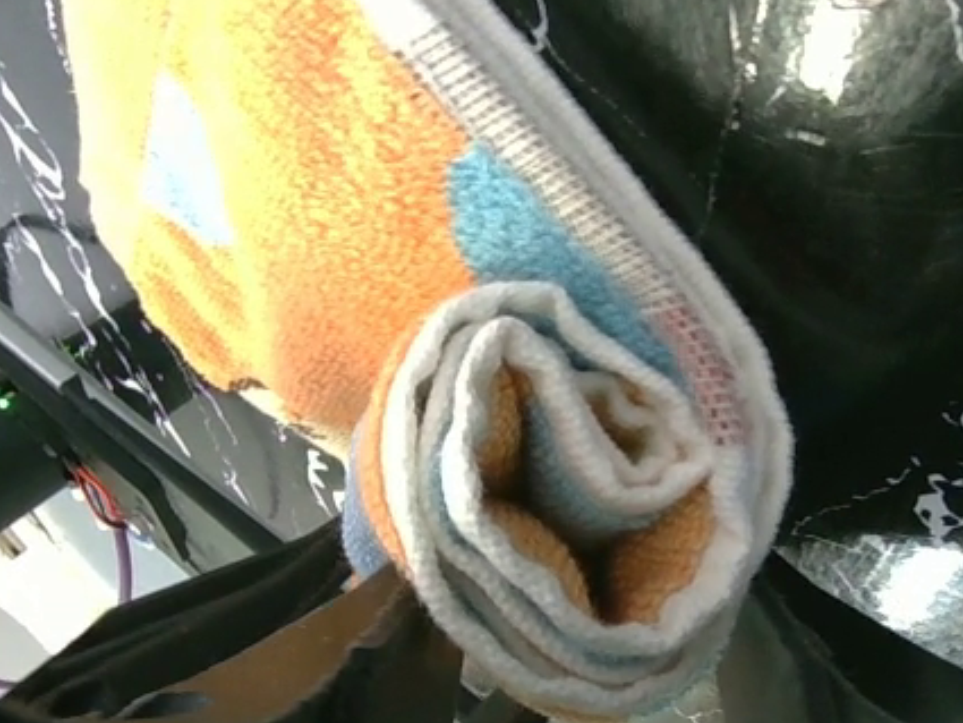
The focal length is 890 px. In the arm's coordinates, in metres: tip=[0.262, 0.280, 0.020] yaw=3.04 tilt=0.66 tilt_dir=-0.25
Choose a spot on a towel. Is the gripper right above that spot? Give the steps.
Towel: pixel (372, 220)
Spot straight below the gripper: (633, 483)
Error right in the picture: about -0.027 m
Error up in the picture: about 0.055 m
Picture right, in the arm's axes = (cos(yaw), sin(yaw)) = (cos(3.04), sin(3.04)) = (-0.995, 0.101)
Picture up, in the arm's axes = (-sin(yaw), cos(yaw)) = (-0.101, -0.995)
Move = error right * picture right + error up * picture up = -0.027 * (-0.995, 0.101) + 0.055 * (-0.101, -0.995) = (0.021, -0.057) m
Target = tip + move = (0.262, 0.280) + (0.021, -0.057) = (0.283, 0.223) m
Length of the move = sqrt(0.021^2 + (-0.057)^2) = 0.061 m
Lined up (within 0.02 m)? 0.061 >= 0.02, so no
